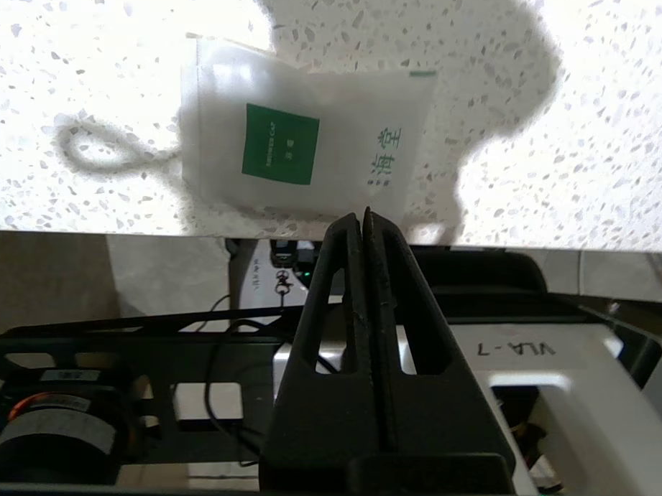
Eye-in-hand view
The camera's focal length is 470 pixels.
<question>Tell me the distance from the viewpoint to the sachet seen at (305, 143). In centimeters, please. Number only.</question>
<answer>17.9</answer>
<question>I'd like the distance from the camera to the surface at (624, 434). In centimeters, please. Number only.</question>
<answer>30.4</answer>
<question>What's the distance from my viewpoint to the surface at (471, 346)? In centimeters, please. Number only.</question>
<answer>36.1</answer>
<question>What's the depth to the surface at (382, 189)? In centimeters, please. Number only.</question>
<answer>19.6</answer>
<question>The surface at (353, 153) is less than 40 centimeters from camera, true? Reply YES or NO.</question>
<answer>YES</answer>
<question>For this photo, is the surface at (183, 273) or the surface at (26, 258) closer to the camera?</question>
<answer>surface at (26, 258)</answer>
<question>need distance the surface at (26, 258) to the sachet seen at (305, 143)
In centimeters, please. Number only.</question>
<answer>82.8</answer>
